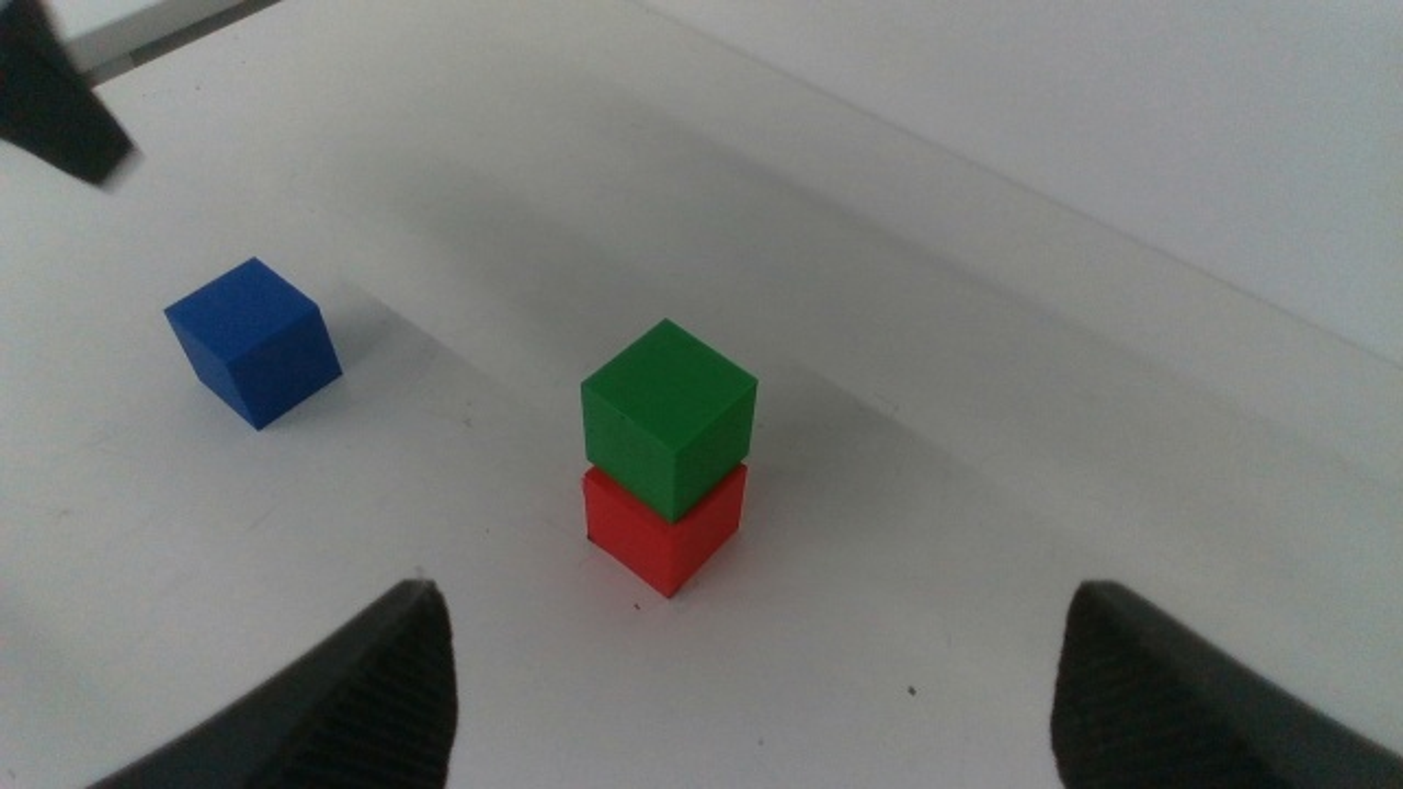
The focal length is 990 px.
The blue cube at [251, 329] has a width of 67 mm.
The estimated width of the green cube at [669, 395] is 67 mm.
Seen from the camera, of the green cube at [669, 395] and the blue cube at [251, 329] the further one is the blue cube.
